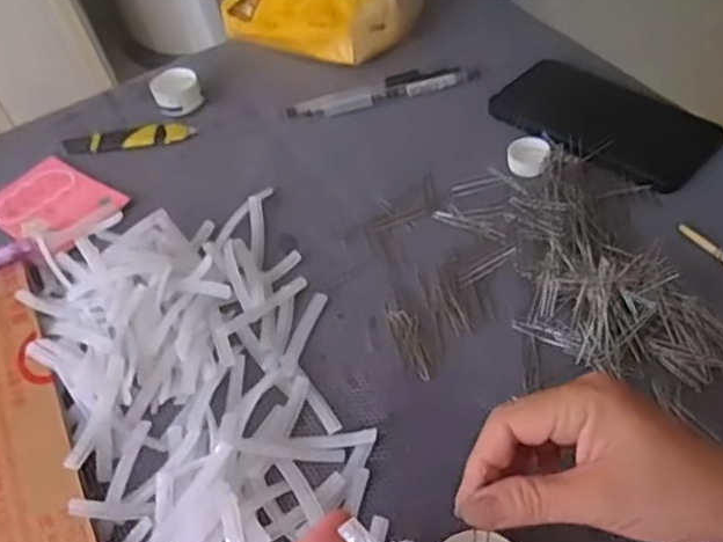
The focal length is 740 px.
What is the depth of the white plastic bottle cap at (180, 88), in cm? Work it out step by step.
Edges: (167, 68), (186, 115)
Physical size across the view ≈ 4.2 cm
Size in pixels = sqrt((186 - 167)^2 + (115 - 68)^2) = 51 px
Distance = focal length * physical size / size in pixels = 740 * 4.2 / 51 = 60.9 cm
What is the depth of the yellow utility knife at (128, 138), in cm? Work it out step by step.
Edges: (63, 149), (195, 129)
Physical size across the view ≈ 10.6 cm
Size in pixels = sqrt((195 - 63)^2 + (149 - 129)^2) = 134 px
Distance = focal length * physical size / size in pixels = 740 * 10.6 / 134 = 58.5 cm
